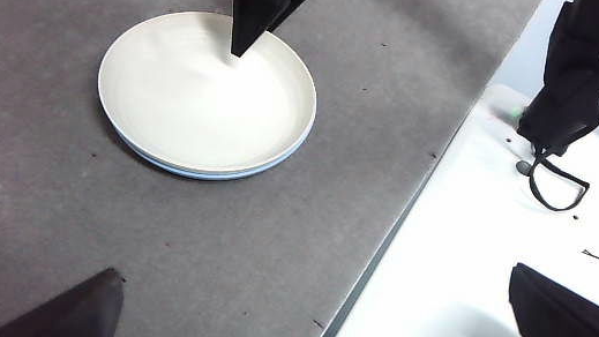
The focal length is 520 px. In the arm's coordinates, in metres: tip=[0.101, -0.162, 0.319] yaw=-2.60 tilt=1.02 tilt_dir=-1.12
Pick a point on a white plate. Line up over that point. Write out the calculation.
White plate: at (206, 112)
Going straight down, the gripper lands: below the image
Offset right in the image ≈ -0.070 m
Offset up in the image ≈ 0.294 m
Image right, in the arm's axes = (cos(yaw), sin(yaw)) = (cos(-2.60), sin(-2.60)) = (-0.857, -0.516)
Image up, in the arm's axes = (-sin(yaw), cos(yaw)) = (0.516, -0.857)
Move = offset right × image right + offset up × image up = -0.070 × (-0.857, -0.516) + 0.294 × (0.516, -0.857) = (0.212, -0.216) m
Goal = tip + move = (0.101, -0.162) + (0.212, -0.216) = (0.313, -0.378) m
Length of the move = √(0.212² + (-0.216)²) = 0.303 m
Lined up already (within 0.02 m)? 0.303 ≥ 0.02, so no
